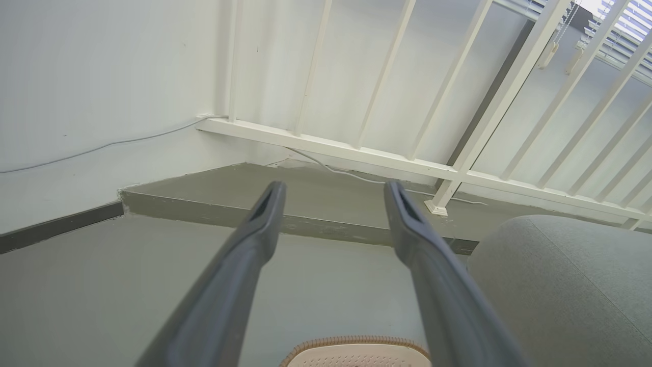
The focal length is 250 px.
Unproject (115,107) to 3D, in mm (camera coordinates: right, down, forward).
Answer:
(-449, -146, 513)

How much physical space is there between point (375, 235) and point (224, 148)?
55.9cm

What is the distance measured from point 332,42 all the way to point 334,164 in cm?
45.2

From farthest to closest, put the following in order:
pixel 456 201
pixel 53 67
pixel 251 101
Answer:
pixel 456 201 → pixel 251 101 → pixel 53 67

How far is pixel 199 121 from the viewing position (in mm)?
673

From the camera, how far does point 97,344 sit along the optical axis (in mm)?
408

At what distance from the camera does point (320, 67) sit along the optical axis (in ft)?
2.805

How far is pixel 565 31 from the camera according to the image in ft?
2.371

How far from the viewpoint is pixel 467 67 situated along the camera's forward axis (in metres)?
0.813

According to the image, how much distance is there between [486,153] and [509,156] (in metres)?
0.088

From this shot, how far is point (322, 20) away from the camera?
583 mm

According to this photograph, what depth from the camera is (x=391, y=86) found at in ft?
3.027

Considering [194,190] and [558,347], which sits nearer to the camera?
[558,347]

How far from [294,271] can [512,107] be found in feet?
3.307

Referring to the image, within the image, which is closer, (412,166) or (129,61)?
(129,61)

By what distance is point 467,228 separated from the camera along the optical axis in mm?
903

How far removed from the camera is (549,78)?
0.809 metres

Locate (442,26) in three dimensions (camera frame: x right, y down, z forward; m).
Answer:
(0.404, -0.508, 0.828)

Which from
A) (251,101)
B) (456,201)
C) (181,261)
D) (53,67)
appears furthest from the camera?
(456,201)

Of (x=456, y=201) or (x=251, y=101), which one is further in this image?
(x=456, y=201)

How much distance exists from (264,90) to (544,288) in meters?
0.865

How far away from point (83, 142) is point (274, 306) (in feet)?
1.791

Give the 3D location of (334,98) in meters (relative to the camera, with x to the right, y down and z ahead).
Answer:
(0.038, -0.289, 0.927)
